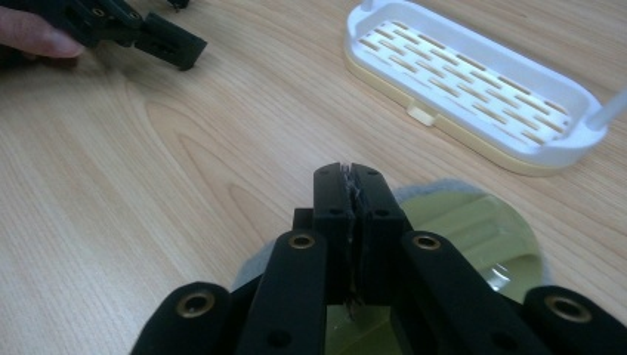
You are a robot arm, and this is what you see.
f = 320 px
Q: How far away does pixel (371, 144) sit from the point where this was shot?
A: 19.4cm
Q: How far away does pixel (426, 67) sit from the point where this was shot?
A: 21.4cm
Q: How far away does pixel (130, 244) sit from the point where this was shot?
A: 15.6cm
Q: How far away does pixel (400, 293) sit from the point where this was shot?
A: 7.7cm
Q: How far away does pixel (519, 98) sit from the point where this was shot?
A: 20.2cm
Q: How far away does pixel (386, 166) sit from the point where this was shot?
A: 18.6cm
